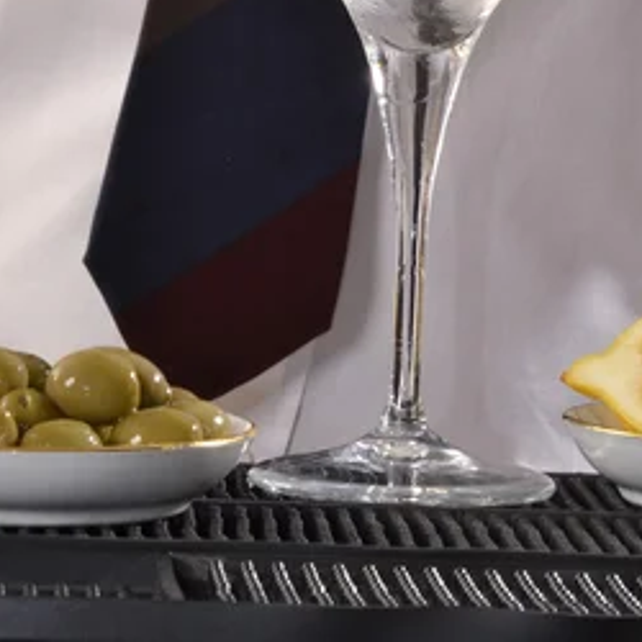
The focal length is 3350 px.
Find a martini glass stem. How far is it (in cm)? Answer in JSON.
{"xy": [412, 183], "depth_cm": 81.3}
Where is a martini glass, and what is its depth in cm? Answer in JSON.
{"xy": [417, 6], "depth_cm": 81.4}
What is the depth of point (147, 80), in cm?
109.9
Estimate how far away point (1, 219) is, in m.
1.14
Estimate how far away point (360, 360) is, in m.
1.12
